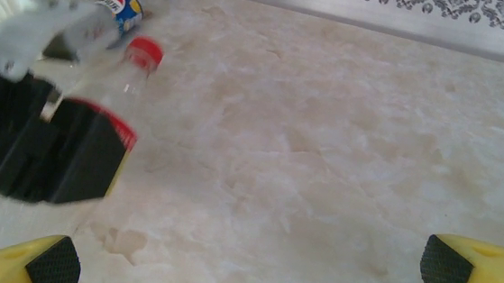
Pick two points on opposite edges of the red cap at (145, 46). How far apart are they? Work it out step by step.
Real size ≈ 2.9 cm
Opposite edges: (132, 40), (163, 55)
Apparent size = √((163 − 132)² + (55 − 40)²) = 34 px
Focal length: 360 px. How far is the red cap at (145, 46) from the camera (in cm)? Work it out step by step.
Distance = focal length × real size ÷ apparent size = 360 × 2.9 ÷ 34 = 30.7 cm
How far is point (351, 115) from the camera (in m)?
0.408
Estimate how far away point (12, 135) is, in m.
0.174
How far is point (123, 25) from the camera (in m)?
0.516
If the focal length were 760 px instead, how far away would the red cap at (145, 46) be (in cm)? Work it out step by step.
Distance = focal length × real size ÷ apparent size = 760 × 2.9 ÷ 34 = 64.8 cm
